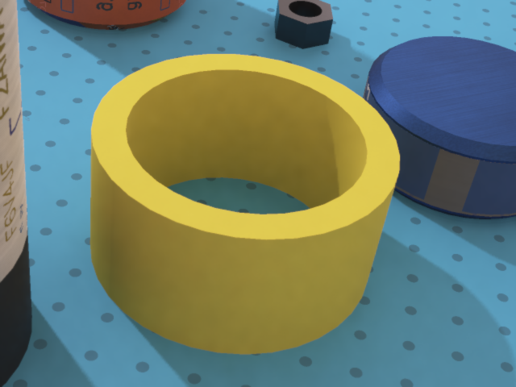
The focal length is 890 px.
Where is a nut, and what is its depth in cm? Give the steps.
Location: (303, 22)
Edges: (274, 24), (331, 24)
Span in pixels = 331 − 274 = 57 px
Real span ≈ 2.7 cm
Depth = focal length × real span / span in pixels = 890 × 2.7 / 57 = 42.2 cm
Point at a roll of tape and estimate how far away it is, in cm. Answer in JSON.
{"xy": [228, 255], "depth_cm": 24.6}
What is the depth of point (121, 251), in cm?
26.5
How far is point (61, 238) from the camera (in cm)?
30.1
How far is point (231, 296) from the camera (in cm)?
25.6
